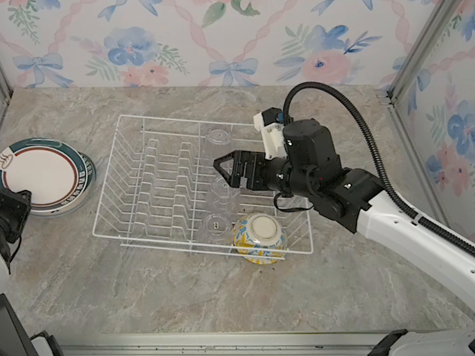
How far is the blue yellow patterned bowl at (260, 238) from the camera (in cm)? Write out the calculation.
Edge pixels: (260, 212), (260, 265)
Physical size ≈ 11.3 cm
Size in the image = 265 − 212 = 53 px
Focal length ≈ 410 px
Depth = focal length × physical size / size in the image = 410 × 11.3 / 53 = 87.4 cm
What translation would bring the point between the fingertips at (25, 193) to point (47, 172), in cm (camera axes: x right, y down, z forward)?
2.6, -3.9, 6.8
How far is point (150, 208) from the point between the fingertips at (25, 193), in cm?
28.3
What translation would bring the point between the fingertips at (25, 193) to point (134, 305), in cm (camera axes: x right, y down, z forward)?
24.1, 22.7, -3.8
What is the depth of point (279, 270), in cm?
88.7
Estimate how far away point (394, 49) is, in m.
1.138
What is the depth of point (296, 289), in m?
0.867
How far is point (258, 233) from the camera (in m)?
0.869
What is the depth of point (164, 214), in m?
0.970
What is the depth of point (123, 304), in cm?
84.9
